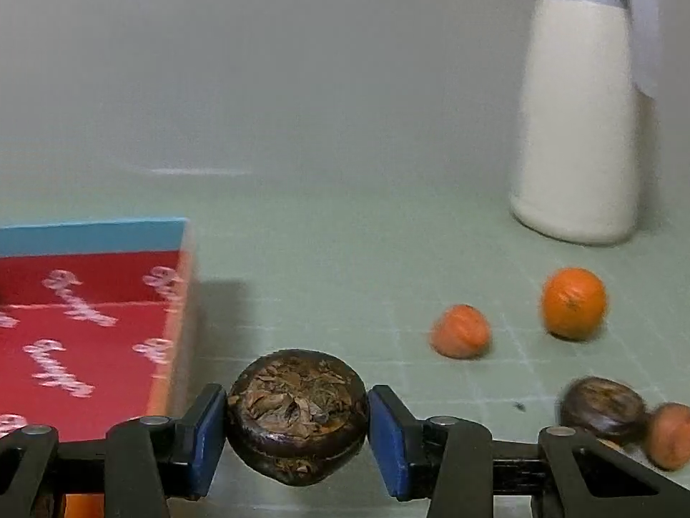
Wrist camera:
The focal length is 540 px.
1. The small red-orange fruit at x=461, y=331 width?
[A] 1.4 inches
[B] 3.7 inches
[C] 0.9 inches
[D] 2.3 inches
A
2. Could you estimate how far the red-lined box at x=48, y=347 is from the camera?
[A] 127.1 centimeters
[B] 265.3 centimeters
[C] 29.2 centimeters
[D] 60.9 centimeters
C
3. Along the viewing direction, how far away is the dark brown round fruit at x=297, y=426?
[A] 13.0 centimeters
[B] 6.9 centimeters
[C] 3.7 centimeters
A
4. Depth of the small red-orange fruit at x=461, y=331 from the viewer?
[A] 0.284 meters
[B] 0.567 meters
A
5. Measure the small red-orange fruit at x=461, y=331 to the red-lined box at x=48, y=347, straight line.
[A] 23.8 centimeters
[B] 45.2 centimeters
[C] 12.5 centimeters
A
